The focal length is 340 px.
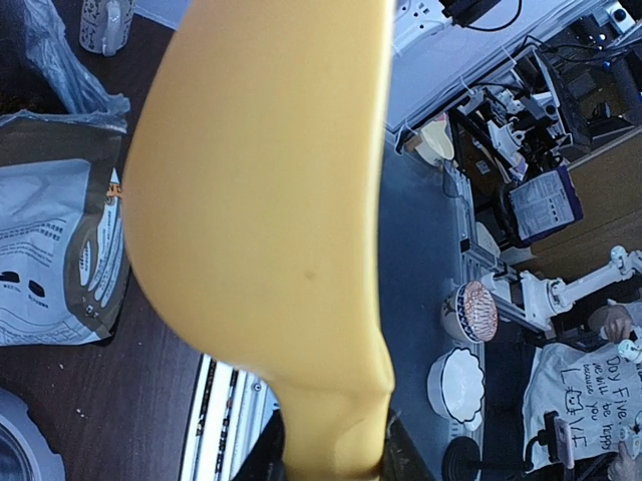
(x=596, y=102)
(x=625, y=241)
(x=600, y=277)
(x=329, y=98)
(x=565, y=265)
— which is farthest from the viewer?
(x=596, y=102)

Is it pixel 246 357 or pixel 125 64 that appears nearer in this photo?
pixel 246 357

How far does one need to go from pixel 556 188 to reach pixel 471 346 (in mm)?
954

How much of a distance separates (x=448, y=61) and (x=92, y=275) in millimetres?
678

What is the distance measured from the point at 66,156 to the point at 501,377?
89.2cm

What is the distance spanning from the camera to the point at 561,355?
805mm

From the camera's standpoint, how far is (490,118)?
1172mm

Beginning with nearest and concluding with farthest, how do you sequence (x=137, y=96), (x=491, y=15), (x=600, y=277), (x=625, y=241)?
(x=137, y=96)
(x=491, y=15)
(x=600, y=277)
(x=625, y=241)

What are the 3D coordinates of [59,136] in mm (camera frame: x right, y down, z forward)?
(-110, -46, 102)

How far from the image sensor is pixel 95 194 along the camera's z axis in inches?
6.06

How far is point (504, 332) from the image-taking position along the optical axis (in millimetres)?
796

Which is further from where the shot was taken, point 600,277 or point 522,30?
point 600,277

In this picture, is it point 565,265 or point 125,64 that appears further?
point 565,265

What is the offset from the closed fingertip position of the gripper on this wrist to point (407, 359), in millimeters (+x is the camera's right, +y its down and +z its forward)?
(130, 131, 449)

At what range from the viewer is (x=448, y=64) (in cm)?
58.0

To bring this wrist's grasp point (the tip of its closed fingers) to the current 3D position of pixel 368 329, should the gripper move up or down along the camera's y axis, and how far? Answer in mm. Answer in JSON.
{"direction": "up", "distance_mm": 39}

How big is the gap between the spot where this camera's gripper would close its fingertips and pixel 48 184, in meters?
0.17

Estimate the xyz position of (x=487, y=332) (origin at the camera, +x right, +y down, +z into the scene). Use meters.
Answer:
(0.286, 0.149, 0.561)

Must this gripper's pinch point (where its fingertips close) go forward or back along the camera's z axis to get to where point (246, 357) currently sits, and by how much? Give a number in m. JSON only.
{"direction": "back", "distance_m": 0.030}

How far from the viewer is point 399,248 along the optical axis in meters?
0.63

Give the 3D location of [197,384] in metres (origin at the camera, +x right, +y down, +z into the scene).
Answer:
(-0.155, 0.156, 0.352)

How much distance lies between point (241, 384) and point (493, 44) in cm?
71.5

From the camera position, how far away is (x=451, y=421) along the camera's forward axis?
552 millimetres

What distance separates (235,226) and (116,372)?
1.169 ft

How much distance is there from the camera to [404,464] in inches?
2.50

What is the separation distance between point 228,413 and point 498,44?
75.6cm

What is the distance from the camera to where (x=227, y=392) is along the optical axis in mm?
368
